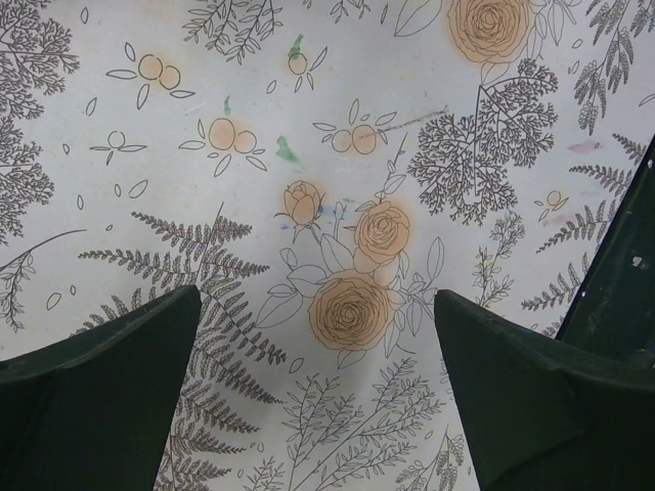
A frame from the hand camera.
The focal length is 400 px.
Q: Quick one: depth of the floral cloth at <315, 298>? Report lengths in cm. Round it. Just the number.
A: 19
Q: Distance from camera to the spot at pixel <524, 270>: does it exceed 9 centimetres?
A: yes
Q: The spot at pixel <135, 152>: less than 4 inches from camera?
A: no
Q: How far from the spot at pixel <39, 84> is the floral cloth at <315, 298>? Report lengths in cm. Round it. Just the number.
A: 14
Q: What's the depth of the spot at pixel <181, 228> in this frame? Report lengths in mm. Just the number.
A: 171
